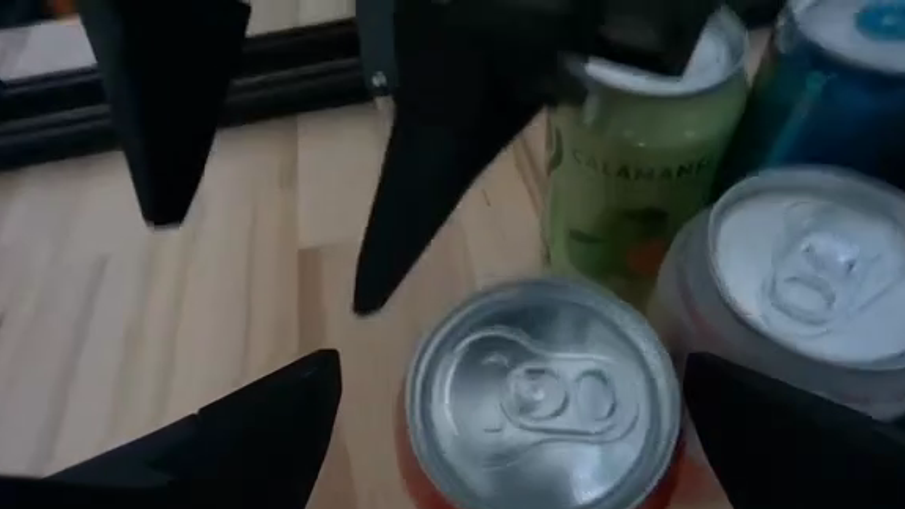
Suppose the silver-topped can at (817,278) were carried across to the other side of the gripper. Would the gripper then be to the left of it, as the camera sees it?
no

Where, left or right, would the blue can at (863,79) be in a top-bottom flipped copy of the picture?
right

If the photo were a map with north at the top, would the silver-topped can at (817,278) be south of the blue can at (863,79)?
yes

